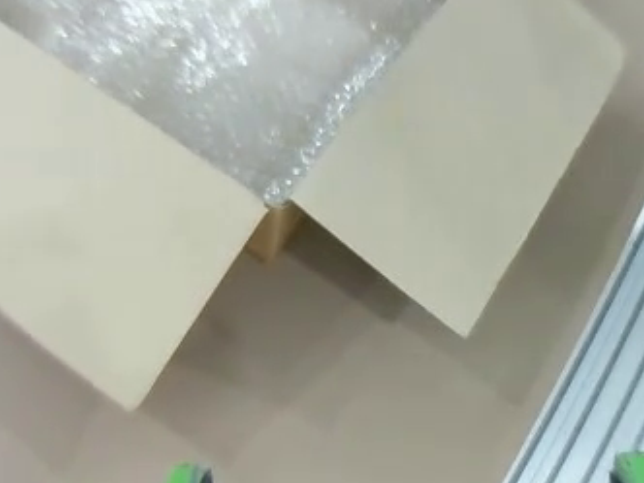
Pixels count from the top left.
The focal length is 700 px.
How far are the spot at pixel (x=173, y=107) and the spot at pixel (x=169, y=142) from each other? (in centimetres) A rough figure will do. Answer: 12 centimetres
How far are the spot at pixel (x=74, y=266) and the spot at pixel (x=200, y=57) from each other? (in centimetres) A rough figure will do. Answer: 20 centimetres
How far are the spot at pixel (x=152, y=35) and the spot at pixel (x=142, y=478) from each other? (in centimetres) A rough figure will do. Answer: 30 centimetres
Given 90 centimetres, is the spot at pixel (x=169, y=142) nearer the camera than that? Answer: yep
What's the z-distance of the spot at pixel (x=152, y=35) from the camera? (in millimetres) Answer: 489 millimetres
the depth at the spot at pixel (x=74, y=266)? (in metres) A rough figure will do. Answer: 0.36 metres
